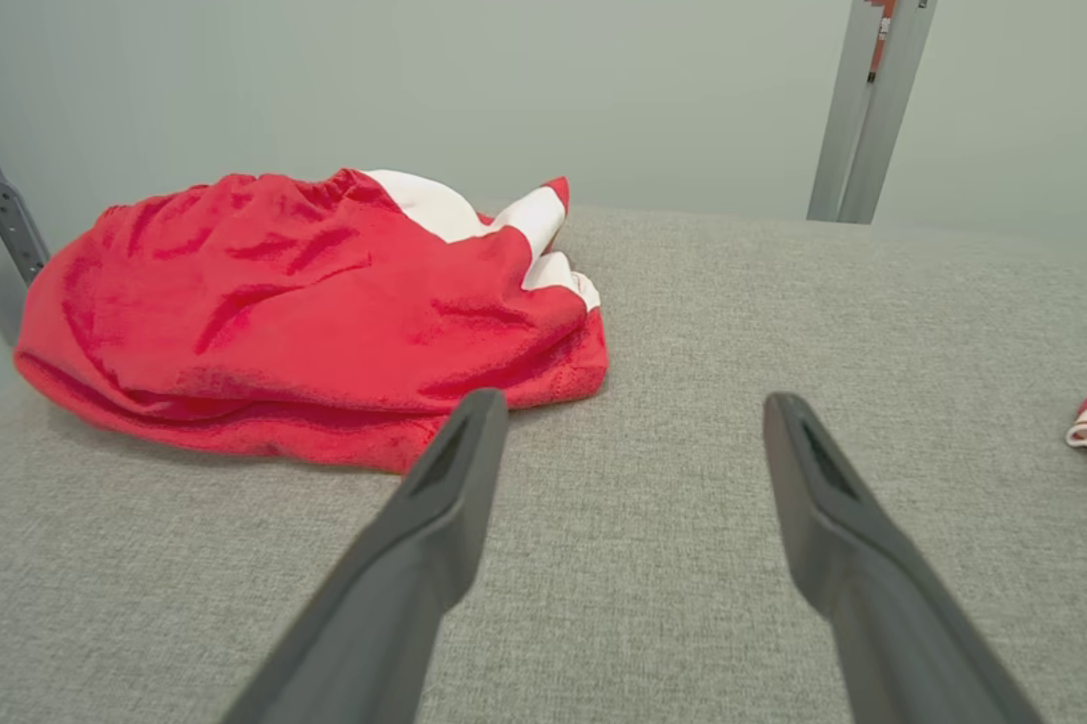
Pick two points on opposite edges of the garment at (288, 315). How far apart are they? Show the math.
Actual size ~ 23.2 cm
Edges: (27, 302), (603, 332)
Apparent size = sqrt((603 - 27)**2 + (332 - 302)**2) = 577 px
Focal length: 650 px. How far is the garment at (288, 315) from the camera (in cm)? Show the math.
Depth = focal length * actual size / apparent size = 650 * 23.2 / 577 = 26.1 cm
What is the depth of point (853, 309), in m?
0.322
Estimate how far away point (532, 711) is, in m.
0.169
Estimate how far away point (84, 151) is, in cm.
73.5
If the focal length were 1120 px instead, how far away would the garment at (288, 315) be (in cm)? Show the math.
Depth = focal length * actual size / apparent size = 1120 * 23.2 / 577 = 45.0 cm
